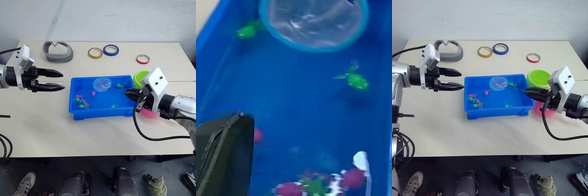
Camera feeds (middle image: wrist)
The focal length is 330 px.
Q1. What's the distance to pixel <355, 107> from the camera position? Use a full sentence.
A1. Relative to the camera, pixel <355, 107> sits at a depth of 32.8 centimetres.

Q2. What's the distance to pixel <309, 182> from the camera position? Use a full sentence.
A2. Relative to the camera, pixel <309, 182> sits at a depth of 27.3 centimetres.

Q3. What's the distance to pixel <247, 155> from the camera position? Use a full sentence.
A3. Relative to the camera, pixel <247, 155> sits at a depth of 8.6 centimetres.

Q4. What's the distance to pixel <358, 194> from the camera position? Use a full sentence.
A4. Relative to the camera, pixel <358, 194> sits at a depth of 26.2 centimetres.

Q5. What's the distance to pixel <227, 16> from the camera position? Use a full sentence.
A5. Relative to the camera, pixel <227, 16> sits at a depth of 35.8 centimetres.

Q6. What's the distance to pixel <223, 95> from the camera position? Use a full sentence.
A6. Relative to the camera, pixel <223, 95> sits at a depth of 33.8 centimetres.

